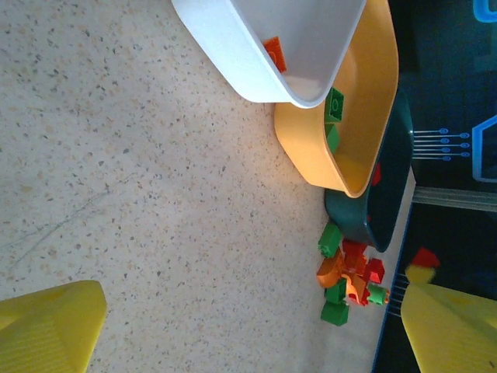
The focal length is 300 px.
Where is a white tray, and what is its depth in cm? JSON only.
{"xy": [314, 29], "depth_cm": 31.8}
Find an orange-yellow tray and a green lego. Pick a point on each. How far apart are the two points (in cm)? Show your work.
Orange-yellow tray: at (366, 79), depth ≈ 45.5 cm
Green lego: at (330, 238), depth ≈ 43.5 cm
Difference across the image ≈ 24.5 cm
Depth difference = 45.5 − 43.5 = 2.0 cm
Distance = √(difference across the image² + depth difference²) = √(24.5² + 2.0²) = 24.6 cm
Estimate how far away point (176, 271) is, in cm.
24.6
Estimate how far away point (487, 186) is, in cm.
79.0
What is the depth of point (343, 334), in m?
0.56
